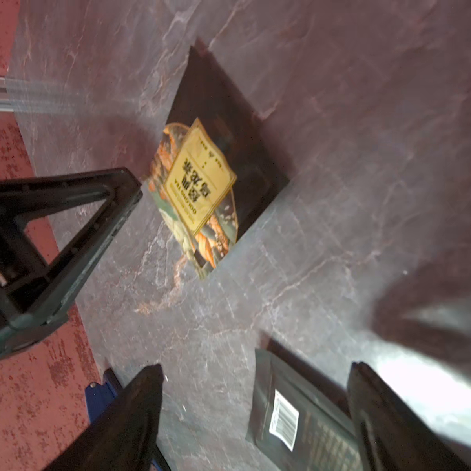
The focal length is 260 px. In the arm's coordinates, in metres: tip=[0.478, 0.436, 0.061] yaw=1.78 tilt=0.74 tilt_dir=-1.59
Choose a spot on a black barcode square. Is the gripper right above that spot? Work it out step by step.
Black barcode square: at (284, 422)
Going straight down, the gripper lands at: (313, 323)
Offset right in the picture ≈ -0.013 m
Offset up in the picture ≈ -0.070 m
Picture right, in the arm's axes = (cos(yaw), sin(yaw)) = (cos(1.78), sin(1.78)) = (-0.208, 0.978)
Picture up, in the arm's axes = (-sin(yaw), cos(yaw)) = (-0.978, -0.208)
Move = offset right × picture right + offset up × picture up = -0.013 × (-0.208, 0.978) + (-0.070) × (-0.978, -0.208) = (0.071, 0.002) m
Goal = tip + move = (0.478, 0.436) + (0.071, 0.002) = (0.549, 0.438) m
Distance to move = √(0.071² + 0.002²) = 0.071 m
Lined up (within 0.02 m)? 0.071 ≥ 0.02, so no
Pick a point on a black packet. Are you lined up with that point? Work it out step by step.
Black packet: at (325, 450)
Going straight down, the gripper lands at: (313, 323)
Offset right in the picture ≈ 0.013 m
Offset up in the picture ≈ -0.068 m
Picture right, in the arm's axes = (cos(yaw), sin(yaw)) = (cos(1.78), sin(1.78)) = (-0.208, 0.978)
Picture up, in the arm's axes = (-sin(yaw), cos(yaw)) = (-0.978, -0.208)
Move = offset right × picture right + offset up × picture up = 0.013 × (-0.208, 0.978) + (-0.068) × (-0.978, -0.208) = (0.064, 0.027) m
Goal = tip + move = (0.478, 0.436) + (0.064, 0.027) = (0.542, 0.463) m
Distance to move = √(0.064² + 0.027²) = 0.069 m
Lined up (within 0.02 m)? 0.069 ≥ 0.02, so no
